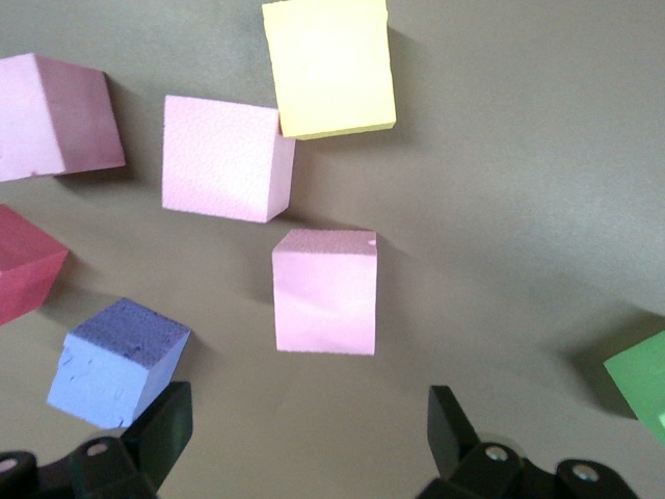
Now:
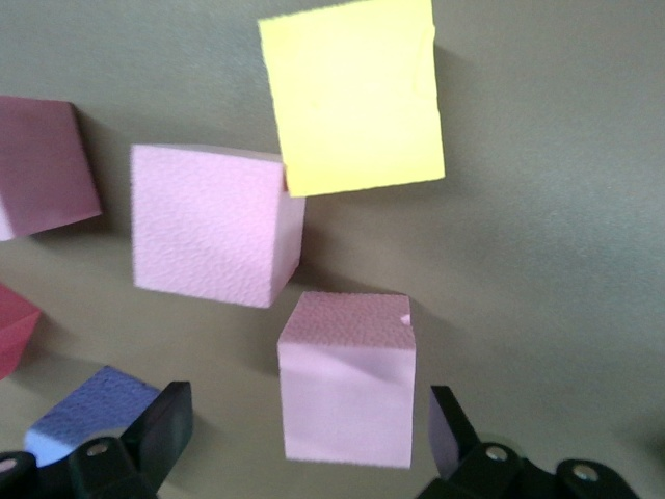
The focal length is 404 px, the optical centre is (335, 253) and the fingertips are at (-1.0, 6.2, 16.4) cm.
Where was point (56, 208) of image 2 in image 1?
[93, 154]
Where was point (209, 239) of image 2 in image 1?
[222, 168]
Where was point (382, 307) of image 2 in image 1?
[354, 236]
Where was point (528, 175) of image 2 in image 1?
[467, 133]
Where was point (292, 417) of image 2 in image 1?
[283, 315]
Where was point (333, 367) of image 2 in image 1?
[315, 272]
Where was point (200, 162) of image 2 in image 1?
[216, 109]
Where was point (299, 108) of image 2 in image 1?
[291, 69]
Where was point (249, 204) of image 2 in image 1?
[253, 141]
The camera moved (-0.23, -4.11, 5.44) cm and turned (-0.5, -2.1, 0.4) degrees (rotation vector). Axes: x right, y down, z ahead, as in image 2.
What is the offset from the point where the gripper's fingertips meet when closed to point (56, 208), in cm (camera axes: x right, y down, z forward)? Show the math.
Match in image 1: (93, 154)
Lens distortion: small
With the camera's turn undone = (93, 154) rotated by (0.5, 2.1, -0.4) degrees = (112, 154)
Shift in x = 112 - 56 = 56 px
Pixels from centre = 112 - 335 = -223 px
Depth = (focal length * move right - pixels from centre * move ahead) / shift = (404 * (-0.23) - (-223) * 5.44) / 56 = (-92.92 - (-1213.12)) / 56 = 1120.2 / 56 = 20.0 cm
Right of the camera: about -14.0 cm
Down from the camera: about -2.3 cm
From the fingertips = (right, down, depth) - fingertips = (-14.0, -2.3, 20.0) - (-1.0, 6.2, 16.4) = (-13.0, -8.5, 3.6) cm
Would the fingertips close on that exact spot? no
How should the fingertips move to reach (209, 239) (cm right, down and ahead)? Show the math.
Match in image 1: (222, 168)
Lens distortion: small
With the camera's turn undone = (222, 168) rotated by (0.5, 2.1, -0.4) degrees = (237, 166)
Shift in y = 166 - 239 = -73 px
Pixels from centre = 166 - 253 = -87 px
Depth = (focal length * move down - pixels from centre * move ahead) / shift = (404 * (-4.11) - (-87) * 5.44) / (-73) = (-1660.44 - (-473.28)) / (-73) = -1187.16 / (-73) = 16.3 cm
Right of the camera = (x - centre x) * depth / focal length = (209 - 335) * 16.3 / 404 = -5.1 cm
Down from the camera = (y - centre y) * depth / focal length = (239 - 253) * 16.3 / 404 = -0.6 cm
From the fingertips = (right, down, depth) - fingertips = (-5.1, -0.6, 16.3) - (-1.0, 6.2, 16.4) = (-4.1, -6.8, -0.1) cm
Would the fingertips close on that exact spot? no
